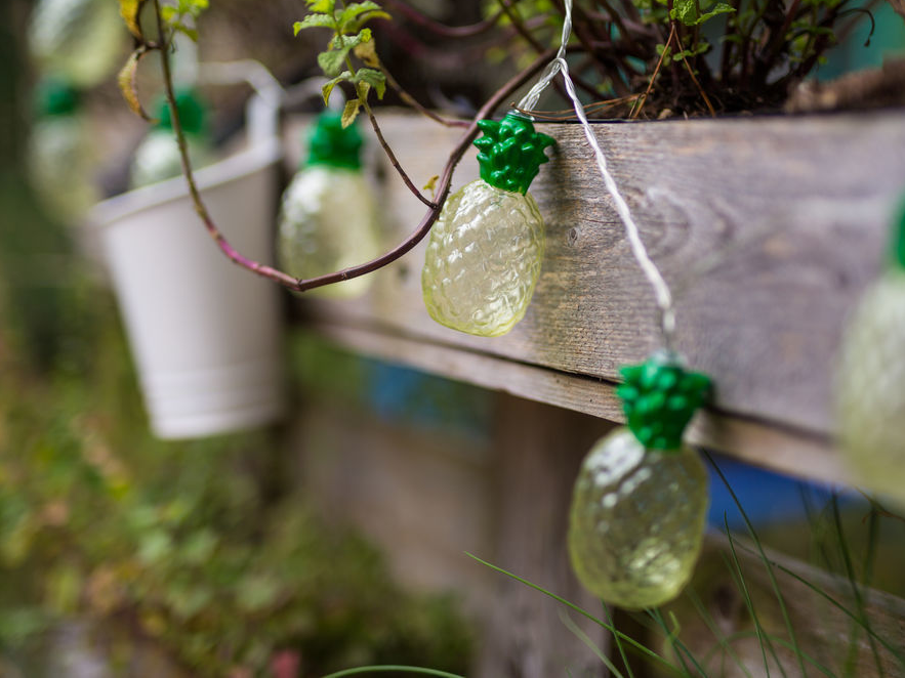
How far does the spot at x=601, y=133 lie from the point of view of this shot?
=> About 25.5 cm.
How far does the bucket handle lie from the point of view of this shot?
=> About 42.1 cm.
How far does the white metal bucket lie from the point of view of this shot?
=> About 39.4 cm.
How far does the spot at x=890, y=331 lie from the point of view of this shot?
=> About 18.0 cm.
How far does the spot at x=667, y=210 lie from the point of view of this shot?
=> About 23.6 cm.
How far does the spot at x=174, y=340 lie from the point of view of this shot?
=> About 40.2 cm.
What distance separates the white metal bucket located at x=202, y=286 from the bucket handle located at x=259, y=99?
=> About 8.3 cm.
